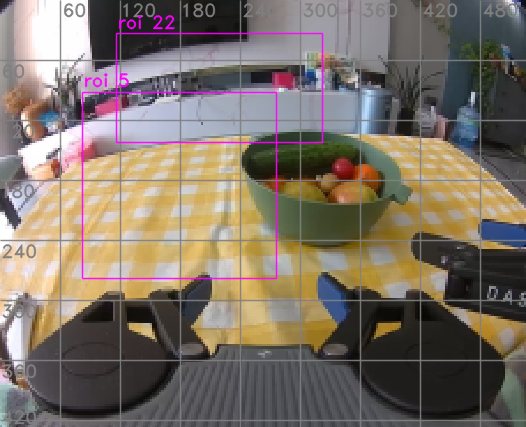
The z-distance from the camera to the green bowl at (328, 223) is 0.23 m.
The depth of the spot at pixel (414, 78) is 1.61 m.
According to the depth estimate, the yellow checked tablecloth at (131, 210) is 0.35 m from the camera.
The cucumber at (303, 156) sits 0.31 m from the camera.
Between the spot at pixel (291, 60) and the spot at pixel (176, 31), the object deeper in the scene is the spot at pixel (291, 60).
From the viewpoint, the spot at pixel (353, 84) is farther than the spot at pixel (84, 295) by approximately 1.43 m.
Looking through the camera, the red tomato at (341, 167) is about 0.30 m away.
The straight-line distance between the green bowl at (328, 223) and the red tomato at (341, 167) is 0.11 m.
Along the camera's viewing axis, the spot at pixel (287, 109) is 1.62 m out.
